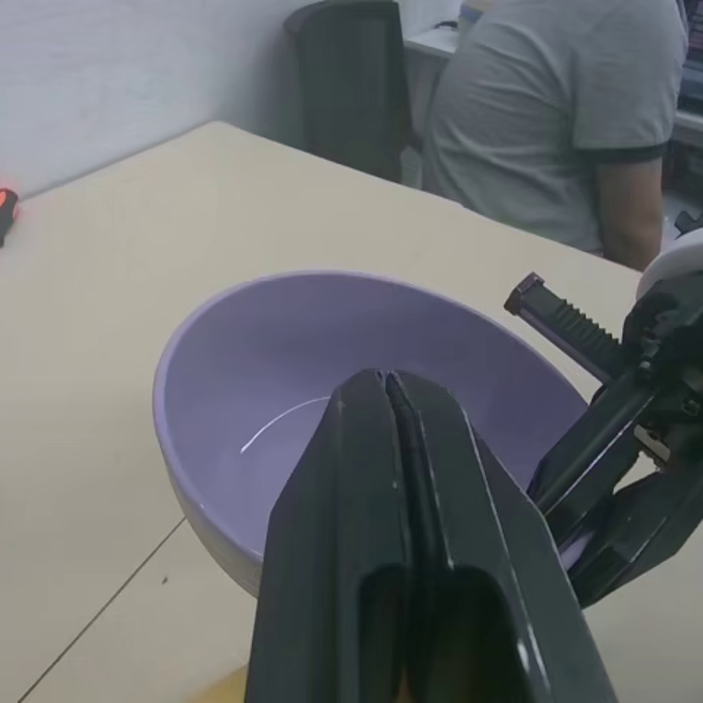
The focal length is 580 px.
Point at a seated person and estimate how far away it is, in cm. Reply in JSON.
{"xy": [551, 104], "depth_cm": 80.8}
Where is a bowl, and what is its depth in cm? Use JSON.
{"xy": [286, 366], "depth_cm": 22.3}
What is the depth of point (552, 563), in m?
0.061
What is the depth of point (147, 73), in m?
0.689
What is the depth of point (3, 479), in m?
0.336
